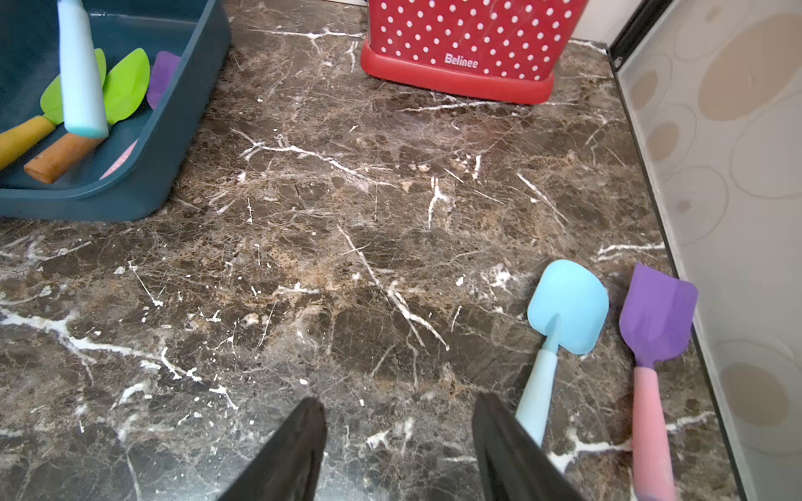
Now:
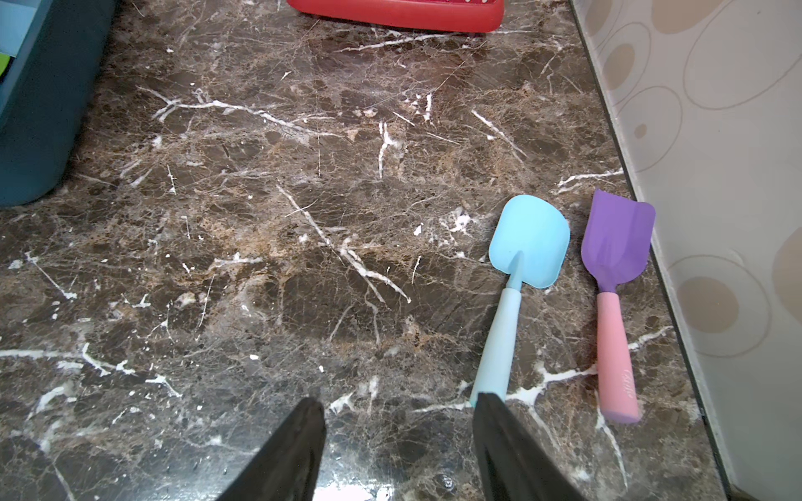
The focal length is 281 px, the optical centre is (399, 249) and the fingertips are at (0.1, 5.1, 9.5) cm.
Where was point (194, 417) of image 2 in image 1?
[246, 431]
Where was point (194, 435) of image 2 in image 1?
[244, 448]
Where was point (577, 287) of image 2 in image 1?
[613, 357]
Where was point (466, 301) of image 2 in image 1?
[502, 356]
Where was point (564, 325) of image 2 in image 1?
[598, 395]
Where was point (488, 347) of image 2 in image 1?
[522, 406]
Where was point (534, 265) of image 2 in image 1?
[571, 329]
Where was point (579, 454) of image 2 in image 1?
out of view
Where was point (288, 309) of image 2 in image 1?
[337, 341]
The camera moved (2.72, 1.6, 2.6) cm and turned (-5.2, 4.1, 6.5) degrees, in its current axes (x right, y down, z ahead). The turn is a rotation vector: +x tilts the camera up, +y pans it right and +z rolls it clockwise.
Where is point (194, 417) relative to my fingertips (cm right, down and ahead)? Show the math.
Match in image 1: (246, 431)
Lens distortion: small
Without the rotation = (246, 431) rotated by (5.2, -4.1, -6.5) degrees = (249, 419)
Disparity in x = 249 − 194 = 55 px
Pixels from centre = 249 − 399 = -150 px
Depth = (focal length × move right − pixels from centre × move ahead) / disparity = (281 × 2.72 − (-150) × 2.6) / 55 = (764.32 − (-390)) / 55 = 1154.32 / 55 = 21.0 cm
Right of the camera ≈ -15.5 cm
Down from the camera ≈ 11.8 cm
Offset = (right, down, depth) − fingertips = (-15.5, 11.8, 21.0) − (0.1, 5.1, 9.5) = (-15.6, 6.7, 11.5) cm
Is that point where the fingertips would close? no
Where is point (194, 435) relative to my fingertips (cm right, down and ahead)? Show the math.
Match in image 1: (244, 448)
Lens distortion: small
Without the rotation = (244, 448) rotated by (5.2, -4.1, -6.5) degrees = (249, 435)
Disparity in x = 249 − 194 = 55 px
Pixels from centre = 249 − 399 = -150 px
Depth = (focal length × move right − pixels from centre × move ahead) / disparity = (281 × 2.72 − (-150) × 2.6) / 55 = (764.32 − (-390)) / 55 = 1154.32 / 55 = 21.0 cm
Right of the camera ≈ -15.4 cm
Down from the camera ≈ 13.1 cm
Offset = (right, down, depth) − fingertips = (-15.4, 13.1, 21.0) − (0.1, 5.1, 9.5) = (-15.5, 8.0, 11.5) cm
Is that point where the fingertips would close? no
